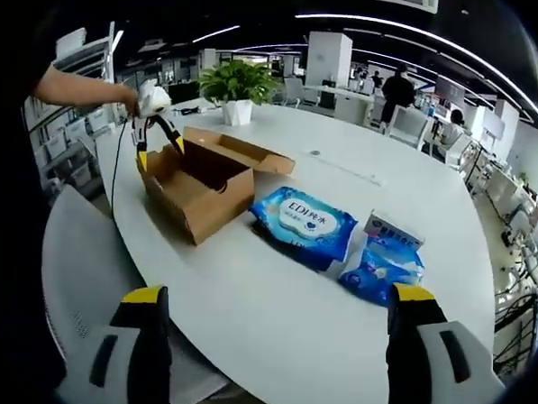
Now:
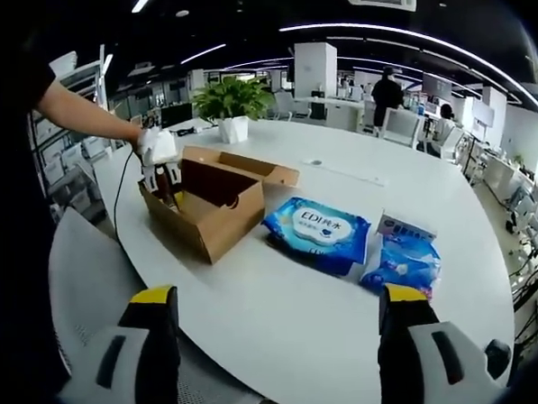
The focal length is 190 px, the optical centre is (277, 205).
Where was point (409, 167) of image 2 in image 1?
[410, 168]
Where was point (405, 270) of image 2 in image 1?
[384, 275]
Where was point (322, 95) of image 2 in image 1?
[333, 84]
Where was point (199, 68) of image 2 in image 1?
[211, 48]
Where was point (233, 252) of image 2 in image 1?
[219, 236]
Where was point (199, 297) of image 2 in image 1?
[182, 277]
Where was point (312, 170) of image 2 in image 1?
[309, 160]
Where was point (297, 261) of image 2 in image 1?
[279, 251]
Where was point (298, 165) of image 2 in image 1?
[295, 154]
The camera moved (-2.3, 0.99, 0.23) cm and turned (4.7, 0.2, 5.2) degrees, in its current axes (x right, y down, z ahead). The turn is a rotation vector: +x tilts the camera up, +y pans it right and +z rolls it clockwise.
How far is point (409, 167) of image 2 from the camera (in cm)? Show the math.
In image 1: (410, 168)
Lens distortion: too large to triangulate
Depth by eye ≈ 63.1 cm
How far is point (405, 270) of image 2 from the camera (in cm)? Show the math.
In image 1: (384, 275)
Lens distortion: too large to triangulate
Depth by eye ≈ 21.7 cm
